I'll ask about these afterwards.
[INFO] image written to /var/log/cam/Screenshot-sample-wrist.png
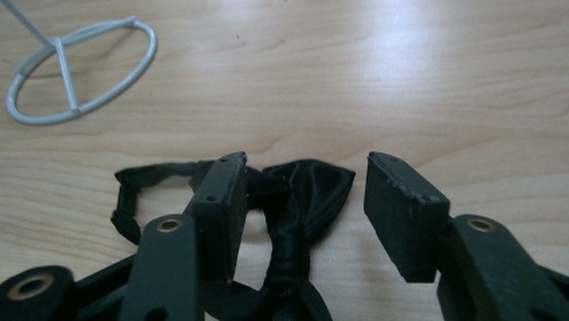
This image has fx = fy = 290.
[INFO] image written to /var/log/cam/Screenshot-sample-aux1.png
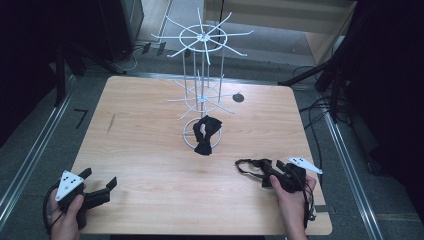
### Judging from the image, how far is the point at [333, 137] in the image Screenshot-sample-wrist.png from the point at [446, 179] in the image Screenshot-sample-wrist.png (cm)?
Somewhere around 6.1 centimeters.

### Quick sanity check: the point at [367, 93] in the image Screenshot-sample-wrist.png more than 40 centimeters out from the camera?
nope

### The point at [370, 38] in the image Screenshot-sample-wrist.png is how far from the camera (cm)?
I'd estimate 20.7 centimeters.

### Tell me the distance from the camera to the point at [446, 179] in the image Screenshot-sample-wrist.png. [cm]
It's 13.9 centimeters away.

